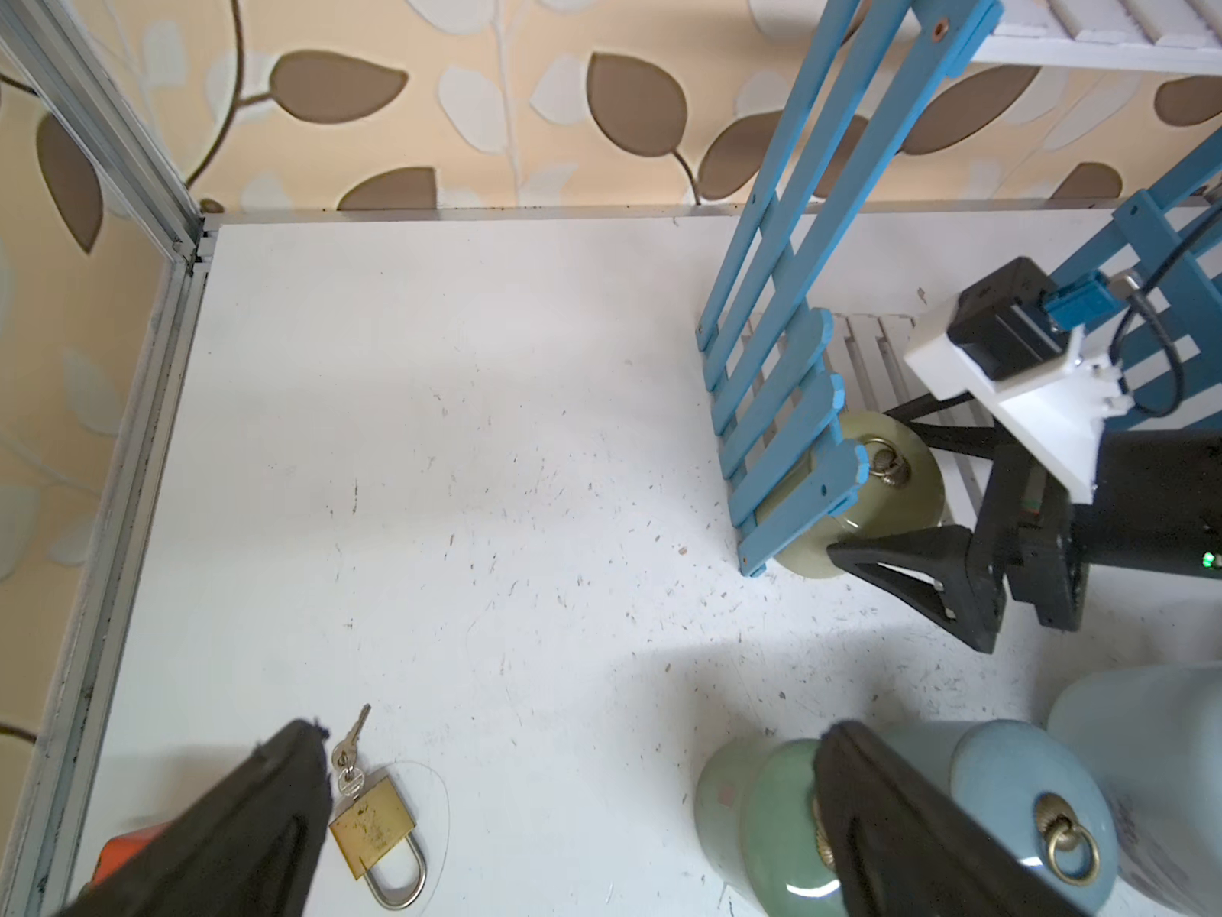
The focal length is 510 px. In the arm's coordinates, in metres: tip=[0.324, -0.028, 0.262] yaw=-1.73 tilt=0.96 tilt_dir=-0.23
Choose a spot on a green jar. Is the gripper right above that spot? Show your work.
Green jar: at (754, 791)
Going straight down, the gripper lands at: (540, 748)
Error right in the image ≈ 0.100 m
Error up in the image ≈ -0.017 m
Image right, in the arm's axes = (cos(yaw), sin(yaw)) = (cos(-1.73), sin(-1.73)) = (-0.159, -0.987)
Image up, in the arm's axes = (-sin(yaw), cos(yaw)) = (0.987, -0.159)
Move = error right * image right + error up * image up = 0.100 * (-0.159, -0.987) + (-0.017) * (0.987, -0.159) = (-0.033, -0.096) m
New position = tip + move = (0.324, -0.028) + (-0.033, -0.096) = (0.291, -0.124) m
Length of the move = sqrt((-0.033)^2 + (-0.096)^2) = 0.102 m
Lined up (within 0.02 m)? 0.102 >= 0.02, so no
